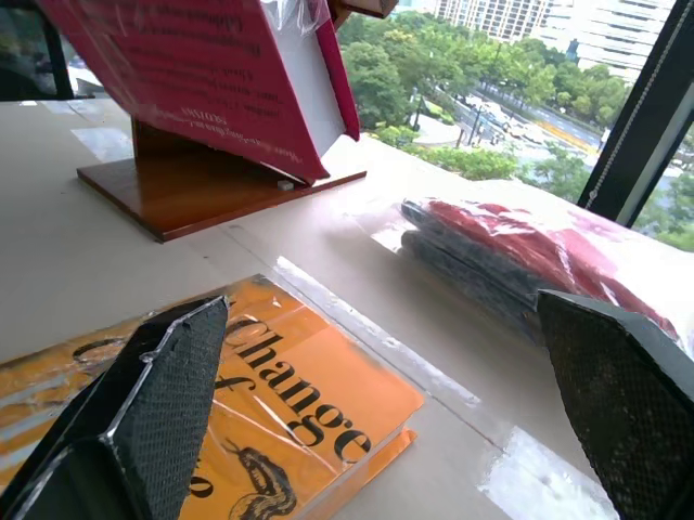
(1) Camera-to-spot at column 487, row 393 range? A rough figure will do.
Solution: 255 mm
(2) Camera-to-spot at column 399, row 480 range? A rough figure will do.
Solution: 197 mm
(3) Camera-to-spot at column 194, row 407 range? A rough figure will do.
Solution: 79 mm
